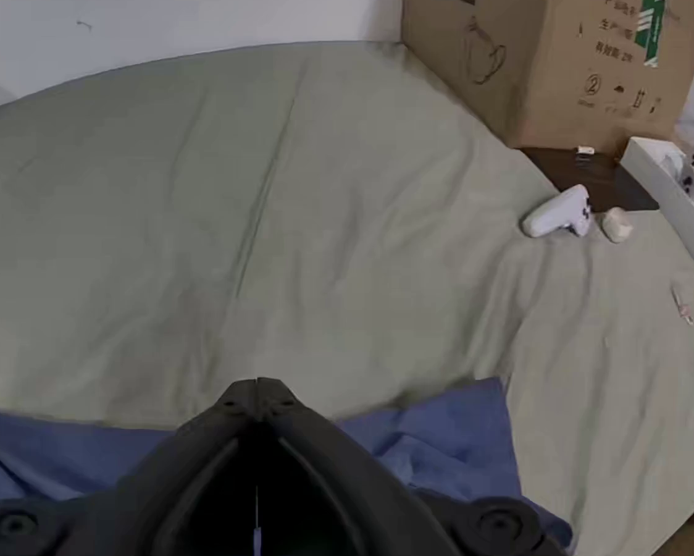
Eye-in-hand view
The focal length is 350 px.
<question>What distance is point (213,322) from the camera at in cm? Use a full sentence.</question>
<answer>From where the picture was taken, point (213,322) is about 30 centimeters away.</answer>
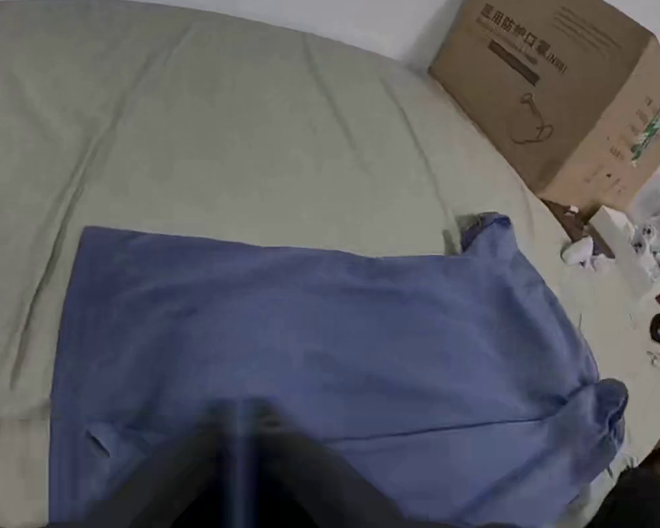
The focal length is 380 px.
<question>What distance is point (316,137) from the camera at in cm? Use a full sentence.</question>
<answer>From where the picture was taken, point (316,137) is about 55 centimeters away.</answer>
